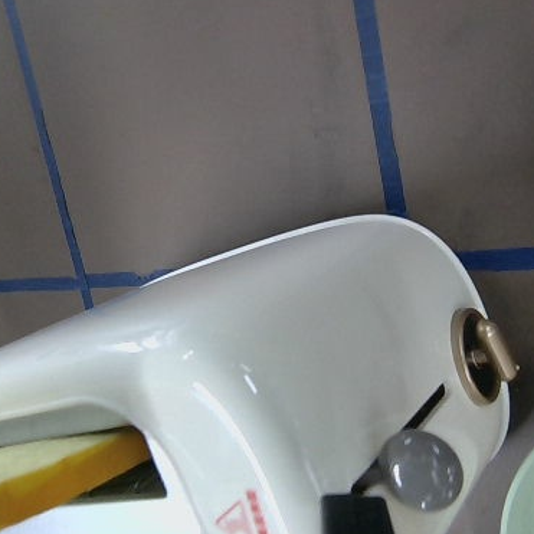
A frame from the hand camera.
> To move the view from the grey knob over to the white two-slot toaster, should the frame pan right or left?
(1) right
(2) left
2
> If the gripper drifted off the white two-slot toaster and ended up over the grey knob, which way did it drift, left or right?
(1) left
(2) right
2
